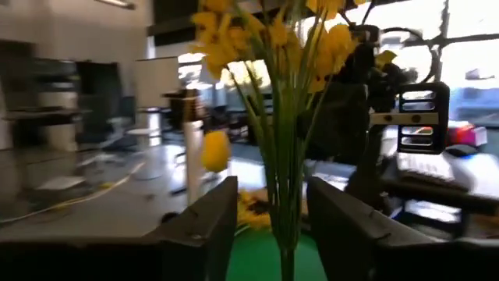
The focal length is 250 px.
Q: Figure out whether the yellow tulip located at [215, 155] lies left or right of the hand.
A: left
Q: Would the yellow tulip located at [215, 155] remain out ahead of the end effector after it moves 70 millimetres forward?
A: yep
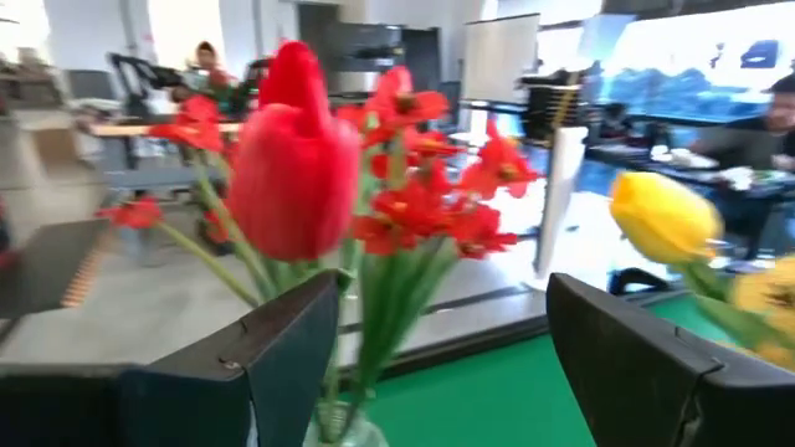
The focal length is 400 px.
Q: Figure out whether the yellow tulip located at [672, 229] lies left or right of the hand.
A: right
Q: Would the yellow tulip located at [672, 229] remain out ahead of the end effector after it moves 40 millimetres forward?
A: yep
